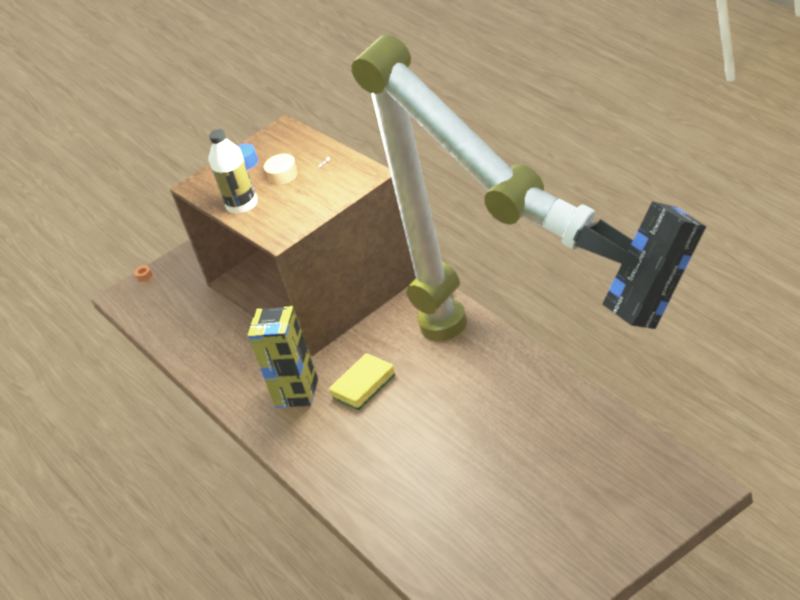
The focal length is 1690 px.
Work out how far the cylinder @ x=281, y=169 is from the camera's viewpoint. 3.29 metres
Is the bottle @ x=231, y=174 farther from the camera than the box @ x=655, y=266, or is it the other way around? The bottle
If you stretched a string from the cylinder @ x=281, y=169 straight to the bottle @ x=231, y=174, how long would it be? 0.12 metres
What's the z-distance of the surface at x=406, y=252 from the camera? 3.35 metres
What's the depth of the surface at x=778, y=503 in this frame? 3.76 metres
